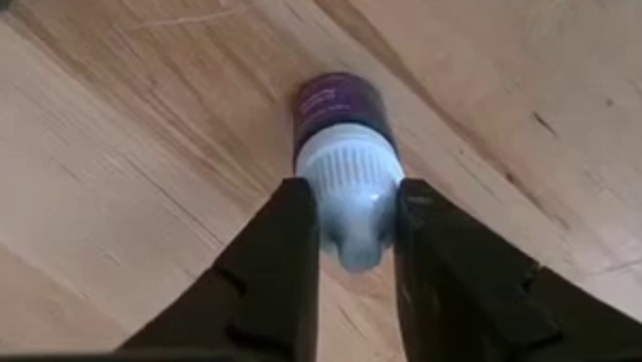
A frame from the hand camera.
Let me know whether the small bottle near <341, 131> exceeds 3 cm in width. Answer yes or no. No
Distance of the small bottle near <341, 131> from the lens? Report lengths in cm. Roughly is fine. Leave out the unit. 11
